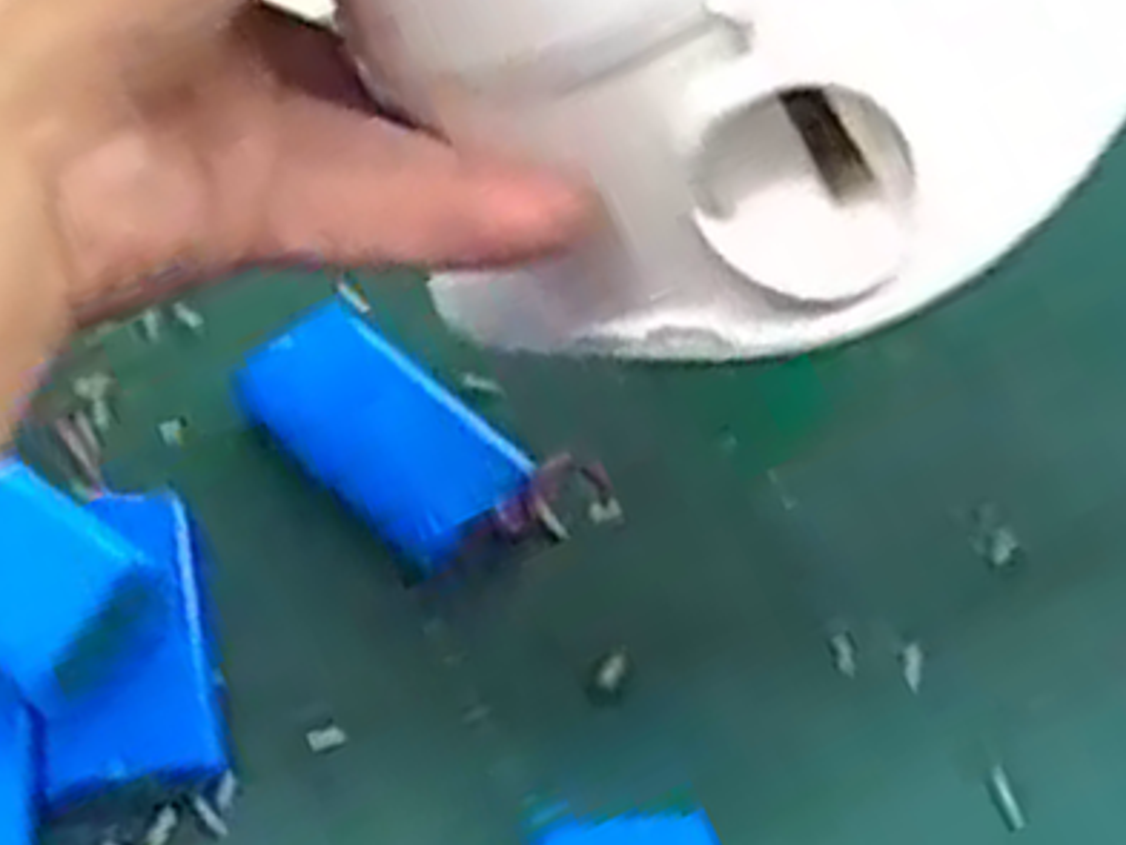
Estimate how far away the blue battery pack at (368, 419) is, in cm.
51.5
